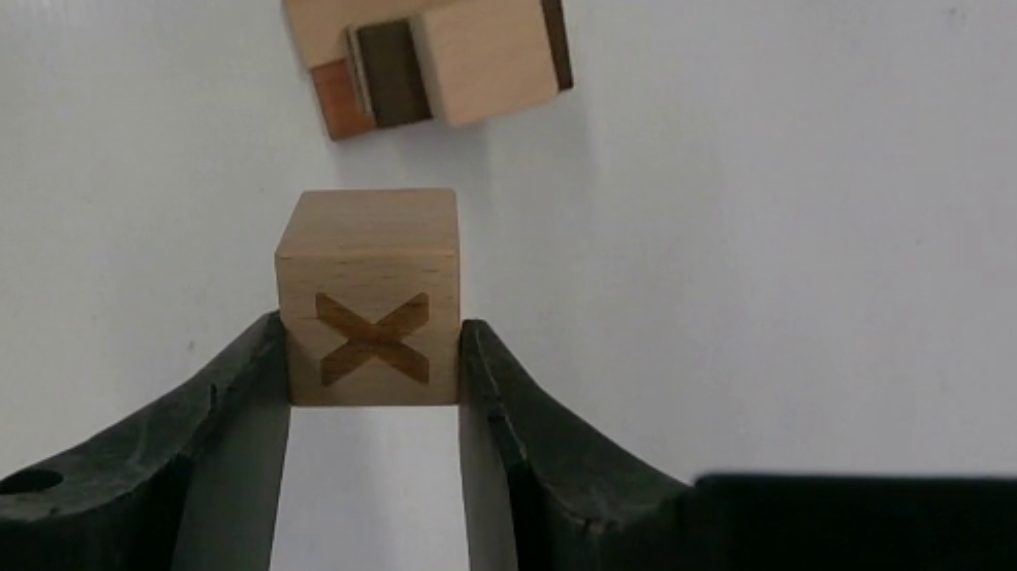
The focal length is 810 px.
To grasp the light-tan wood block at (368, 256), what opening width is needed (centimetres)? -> roughly 2.9 cm
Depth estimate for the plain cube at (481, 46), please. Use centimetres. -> roughly 20.4 cm
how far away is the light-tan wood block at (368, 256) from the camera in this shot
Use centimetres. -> roughly 13.0 cm
